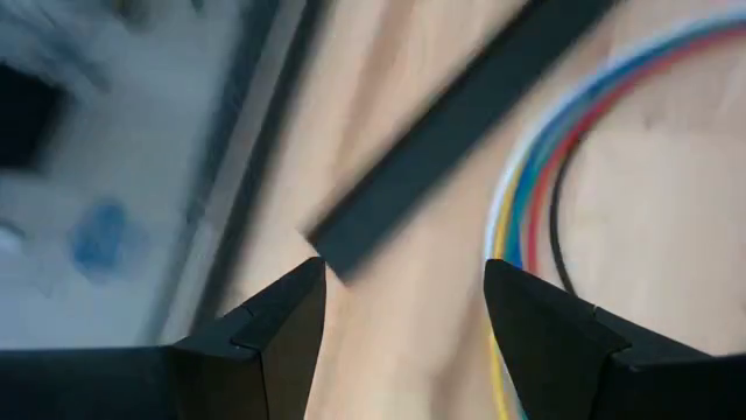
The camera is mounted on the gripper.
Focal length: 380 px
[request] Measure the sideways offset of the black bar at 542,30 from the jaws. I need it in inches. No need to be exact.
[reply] 4 inches right.
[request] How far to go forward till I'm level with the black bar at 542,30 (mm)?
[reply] 197 millimeters.
